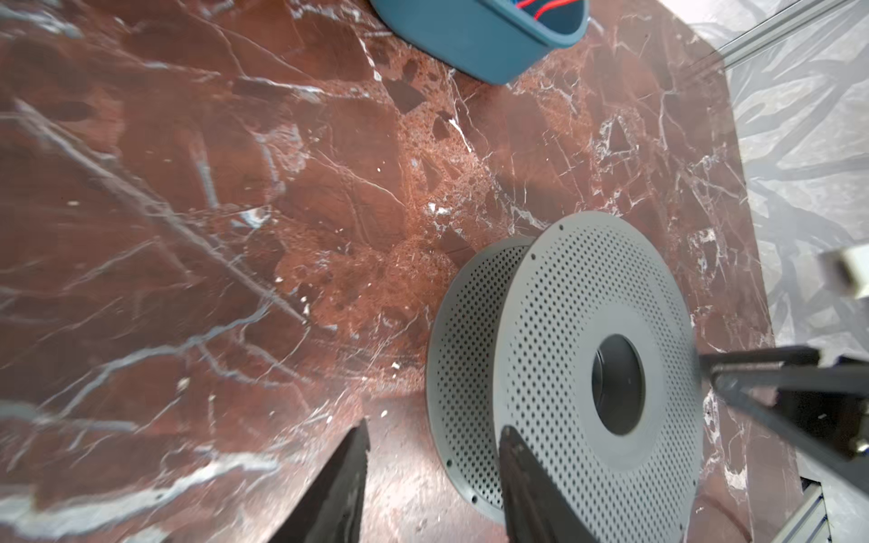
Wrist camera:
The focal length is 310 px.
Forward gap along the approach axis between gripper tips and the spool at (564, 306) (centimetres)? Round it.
8 cm
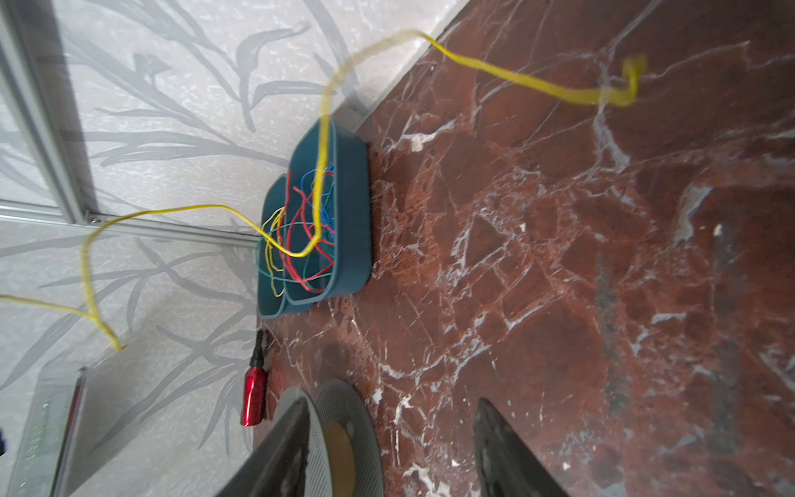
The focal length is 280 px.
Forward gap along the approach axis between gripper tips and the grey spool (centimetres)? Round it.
16 cm
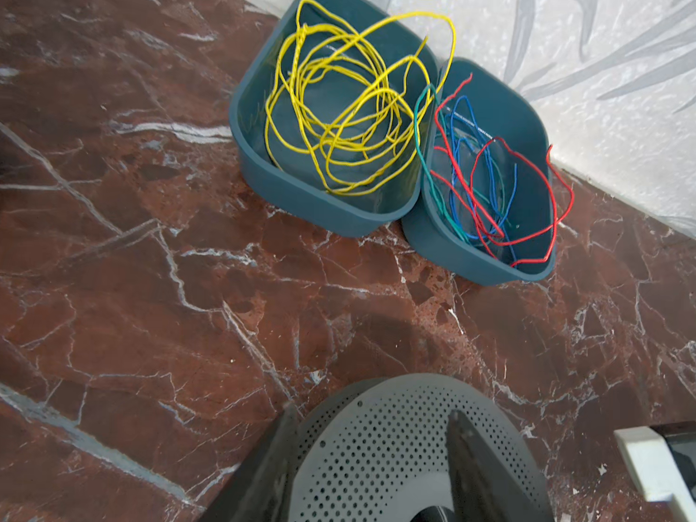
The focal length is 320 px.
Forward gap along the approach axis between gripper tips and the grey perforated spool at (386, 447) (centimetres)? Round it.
6 cm
